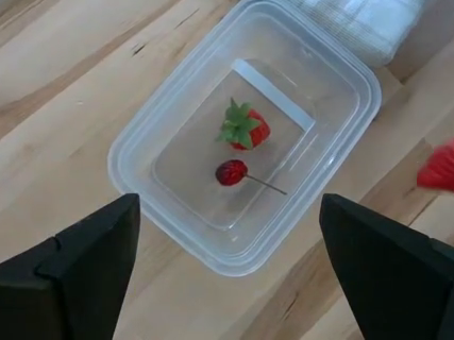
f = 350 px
(1) gripper left or right of the strawberry near (x=244, y=126)?
[A] left [B] right
Solution: [A] left
(2) camera frame: the location of the strawberry near (x=244, y=126) relative to the cherry near (x=230, y=173), as left/right, up/down, forward/back distances?
[A] right by 0.01 meters, up by 0.03 meters and back by 0.02 meters [B] right by 0.01 meters, down by 0.03 meters and back by 0.02 meters
Solution: [A] right by 0.01 meters, up by 0.03 meters and back by 0.02 meters
